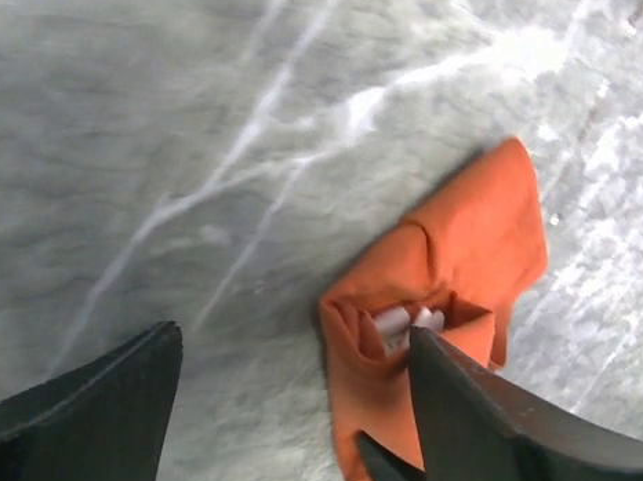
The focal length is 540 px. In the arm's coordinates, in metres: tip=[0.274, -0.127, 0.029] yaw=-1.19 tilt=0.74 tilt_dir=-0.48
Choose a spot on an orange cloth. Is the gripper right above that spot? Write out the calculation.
Orange cloth: pixel (464, 254)
Going straight down, the gripper lands at: (256, 306)
Gap right in the image ~ 0.071 m
Gap up in the image ~ 0.007 m
Image right, in the arm's axes = (cos(yaw), sin(yaw)) = (cos(-1.19), sin(-1.19)) = (0.372, -0.928)
Image up, in the arm's axes = (-sin(yaw), cos(yaw)) = (0.928, 0.372)
Move = gap right * image right + gap up * image up = 0.071 * (0.372, -0.928) + 0.007 * (0.928, 0.372) = (0.033, -0.063) m
New position = tip + move = (0.274, -0.127) + (0.033, -0.063) = (0.307, -0.190) m
Distance to move = sqrt(0.033**2 + (-0.063)**2) = 0.071 m
Lined up (within 0.02 m)? 0.071 >= 0.02, so no
